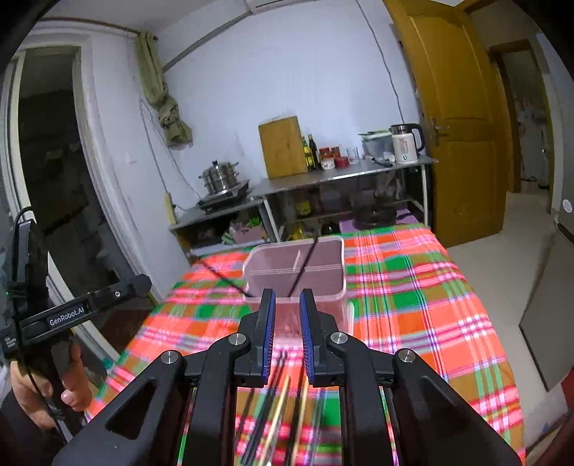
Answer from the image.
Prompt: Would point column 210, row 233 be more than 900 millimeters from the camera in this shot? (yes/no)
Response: Yes.

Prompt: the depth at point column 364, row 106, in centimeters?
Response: 134

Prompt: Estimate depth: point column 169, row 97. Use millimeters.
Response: 1367

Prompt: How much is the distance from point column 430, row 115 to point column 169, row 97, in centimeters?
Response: 196

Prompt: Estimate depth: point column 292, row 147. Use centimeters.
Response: 151

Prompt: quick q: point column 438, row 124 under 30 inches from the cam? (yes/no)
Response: No.

